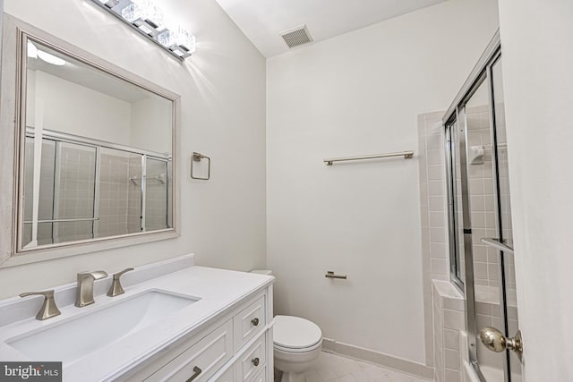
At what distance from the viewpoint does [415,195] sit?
1786 mm

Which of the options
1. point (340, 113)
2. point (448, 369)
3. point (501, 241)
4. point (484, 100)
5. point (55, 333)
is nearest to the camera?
point (55, 333)

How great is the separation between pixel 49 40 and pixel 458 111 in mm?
1963

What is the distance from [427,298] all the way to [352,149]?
1.22 metres

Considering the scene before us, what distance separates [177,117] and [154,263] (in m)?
0.79

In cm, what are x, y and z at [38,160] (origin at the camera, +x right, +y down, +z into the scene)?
(-89, -11, 87)

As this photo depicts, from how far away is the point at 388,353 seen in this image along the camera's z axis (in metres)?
1.80

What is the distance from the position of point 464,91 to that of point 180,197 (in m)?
1.65

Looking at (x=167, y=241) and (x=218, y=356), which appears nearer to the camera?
(x=218, y=356)

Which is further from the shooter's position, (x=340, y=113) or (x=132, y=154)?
(x=340, y=113)

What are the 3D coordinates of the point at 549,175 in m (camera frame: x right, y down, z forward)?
(0.45, -0.03, 0.41)

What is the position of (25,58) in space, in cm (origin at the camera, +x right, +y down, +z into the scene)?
(-89, -45, 82)

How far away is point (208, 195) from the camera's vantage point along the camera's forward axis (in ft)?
5.23

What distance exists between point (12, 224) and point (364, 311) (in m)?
2.05

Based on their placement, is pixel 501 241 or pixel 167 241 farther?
pixel 167 241

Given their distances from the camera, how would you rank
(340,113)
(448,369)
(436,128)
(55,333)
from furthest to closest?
(340,113), (436,128), (448,369), (55,333)

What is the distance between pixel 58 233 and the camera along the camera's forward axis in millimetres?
902

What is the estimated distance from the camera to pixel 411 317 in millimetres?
1752

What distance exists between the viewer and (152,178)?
126 cm

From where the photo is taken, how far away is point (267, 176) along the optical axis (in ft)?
7.64

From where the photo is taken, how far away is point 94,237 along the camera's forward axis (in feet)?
3.27

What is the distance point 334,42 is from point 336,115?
650 mm

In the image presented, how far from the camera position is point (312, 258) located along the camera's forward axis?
6.89 ft
